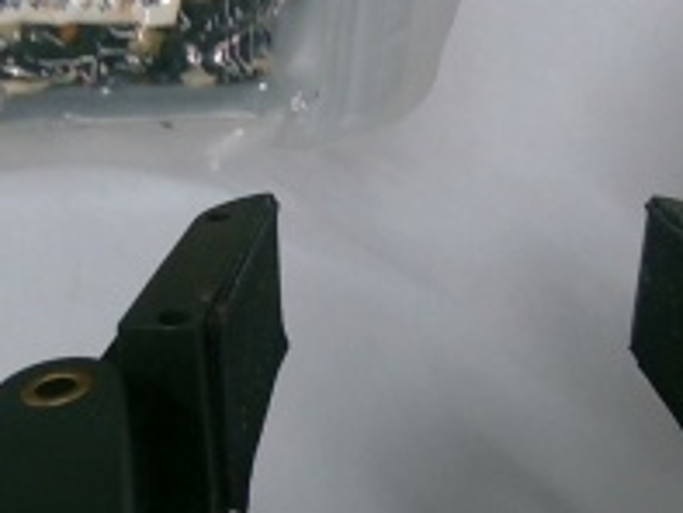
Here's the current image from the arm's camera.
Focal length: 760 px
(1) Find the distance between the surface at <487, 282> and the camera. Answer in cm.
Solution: 15.6
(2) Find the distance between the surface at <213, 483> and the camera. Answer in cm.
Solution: 7.6
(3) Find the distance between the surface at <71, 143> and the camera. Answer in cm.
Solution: 18.3
